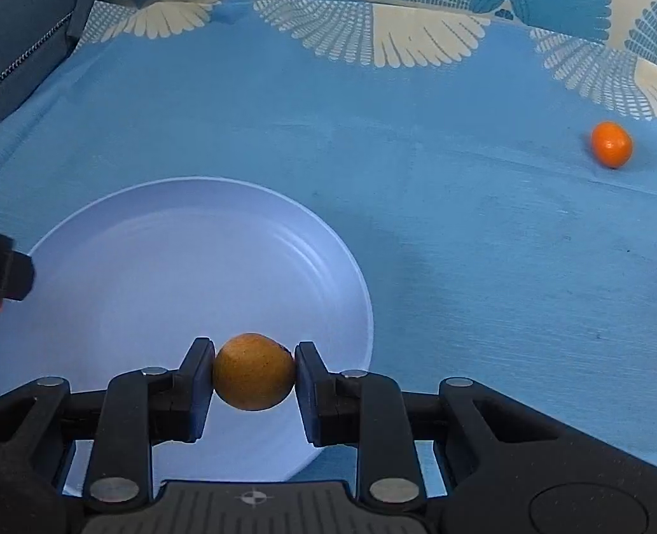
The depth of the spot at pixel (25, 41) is 36.8 centimeters.
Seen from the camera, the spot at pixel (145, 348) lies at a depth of 22.8 centimeters.
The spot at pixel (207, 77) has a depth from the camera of 38.4 centimeters.
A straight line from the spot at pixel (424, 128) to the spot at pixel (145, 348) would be 25.5 centimeters long.
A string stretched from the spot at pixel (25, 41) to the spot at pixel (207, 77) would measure 20.4 centimeters.
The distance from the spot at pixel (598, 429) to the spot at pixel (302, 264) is 18.9 centimeters.
